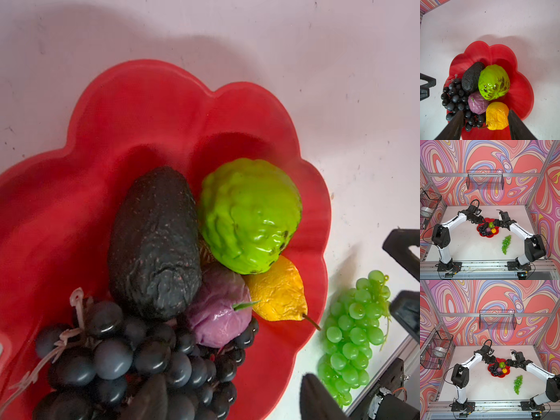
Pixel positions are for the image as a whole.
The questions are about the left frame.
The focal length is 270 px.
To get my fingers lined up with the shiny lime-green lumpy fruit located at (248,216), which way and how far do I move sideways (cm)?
Should be 1.2 centimeters right.
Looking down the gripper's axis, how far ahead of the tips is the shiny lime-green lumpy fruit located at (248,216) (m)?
Something like 0.098 meters.
